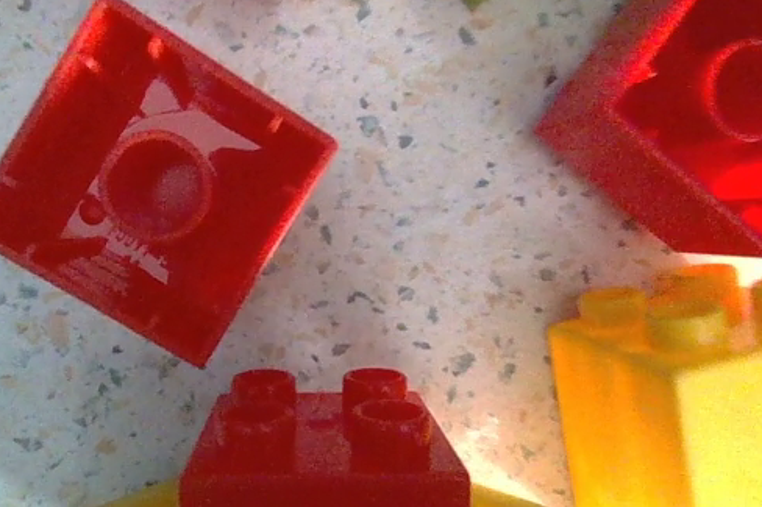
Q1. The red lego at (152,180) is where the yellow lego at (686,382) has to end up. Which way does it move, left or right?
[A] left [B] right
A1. A

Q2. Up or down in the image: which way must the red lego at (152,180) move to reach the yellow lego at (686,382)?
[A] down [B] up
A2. A

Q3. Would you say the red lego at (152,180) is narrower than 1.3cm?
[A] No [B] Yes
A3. A

